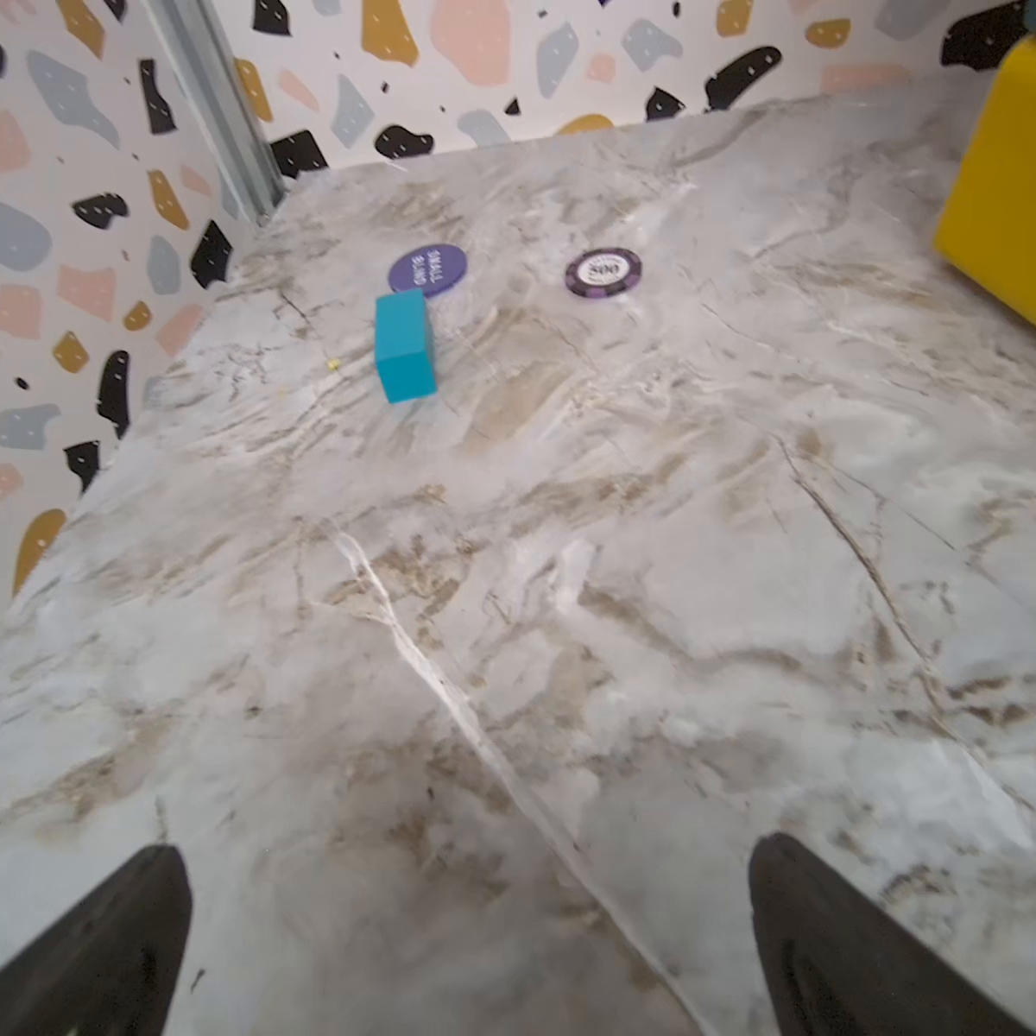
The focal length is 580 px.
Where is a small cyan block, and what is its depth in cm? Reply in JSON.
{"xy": [399, 311], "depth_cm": 28.8}
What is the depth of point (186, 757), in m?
0.201
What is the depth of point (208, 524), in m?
0.266
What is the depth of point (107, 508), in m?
0.289
